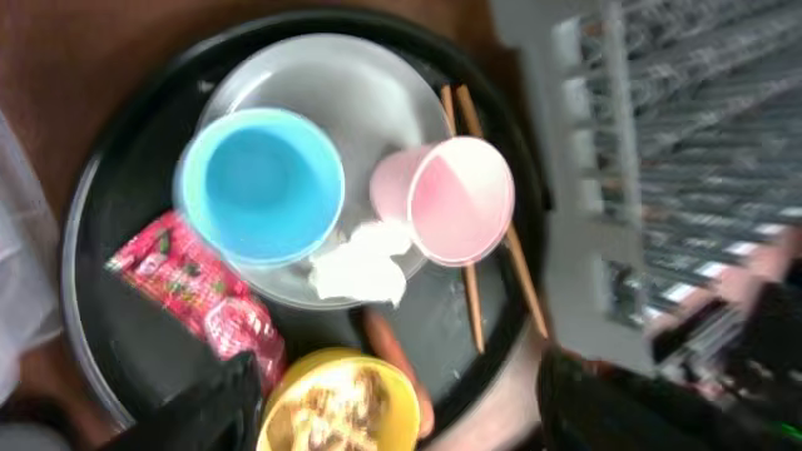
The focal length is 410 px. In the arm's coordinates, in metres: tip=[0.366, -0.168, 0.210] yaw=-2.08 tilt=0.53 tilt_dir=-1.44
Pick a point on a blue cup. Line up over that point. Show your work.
Blue cup: at (261, 186)
Going straight down, the gripper lands at: (296, 259)
Offset right in the image ≈ -0.009 m
Offset up in the image ≈ 0.034 m
Image right, in the arm's axes = (cos(yaw), sin(yaw)) = (cos(-2.08), sin(-2.08)) = (-0.487, -0.873)
Image up, in the arm's axes = (-sin(yaw), cos(yaw)) = (0.873, -0.487)
Move = offset right * image right + offset up * image up = -0.009 * (-0.487, -0.873) + 0.034 * (0.873, -0.487) = (0.034, -0.009) m
New position = tip + move = (0.366, -0.168) + (0.034, -0.009) = (0.400, -0.177) m
Distance to move = sqrt(0.034^2 + (-0.009)^2) = 0.035 m
Lined up already (within 0.02 m)? 0.035 >= 0.02, so no
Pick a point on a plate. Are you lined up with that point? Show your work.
Plate: at (375, 93)
Going straight down, the gripper lands at: (296, 259)
Offset right in the image ≈ 0.076 m
Offset up in the image ≈ 0.100 m
Image right, in the arm's axes = (cos(yaw), sin(yaw)) = (cos(-2.08), sin(-2.08)) = (-0.487, -0.873)
Image up, in the arm's axes = (-sin(yaw), cos(yaw)) = (0.873, -0.487)
Move = offset right * image right + offset up * image up = 0.076 * (-0.487, -0.873) + 0.100 * (0.873, -0.487) = (0.050, -0.115) m
New position = tip + move = (0.366, -0.168) + (0.050, -0.115) = (0.416, -0.283) m
Distance to move = sqrt(0.050^2 + (-0.115)^2) = 0.125 m
Lined up (within 0.02 m)? 0.125 >= 0.02, so no
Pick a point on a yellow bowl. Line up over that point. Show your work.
Yellow bowl: at (335, 404)
Going straight down, the gripper lands at: (296, 259)
Offset right in the image ≈ 0.040 m
Offset up in the image ≈ -0.133 m
Image right, in the arm's axes = (cos(yaw), sin(yaw)) = (cos(-2.08), sin(-2.08)) = (-0.487, -0.873)
Image up, in the arm's axes = (-sin(yaw), cos(yaw)) = (0.873, -0.487)
Move = offset right * image right + offset up * image up = 0.040 * (-0.487, -0.873) + (-0.133) * (0.873, -0.487) = (-0.136, 0.030) m
New position = tip + move = (0.366, -0.168) + (-0.136, 0.030) = (0.230, -0.138) m
Distance to move = sqrt((-0.136)^2 + 0.030^2) = 0.139 m
Lined up already (within 0.02 m)? 0.139 >= 0.02, so no
